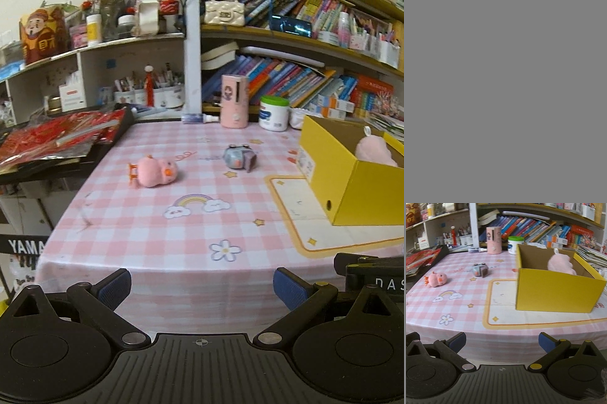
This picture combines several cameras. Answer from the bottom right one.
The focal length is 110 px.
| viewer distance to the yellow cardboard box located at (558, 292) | 25.7 cm |
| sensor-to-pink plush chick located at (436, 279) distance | 36.9 cm |
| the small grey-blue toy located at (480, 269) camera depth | 41.7 cm |
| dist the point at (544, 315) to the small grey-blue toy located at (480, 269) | 28.0 cm |
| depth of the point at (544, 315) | 29.6 cm |
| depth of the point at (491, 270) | 47.6 cm |
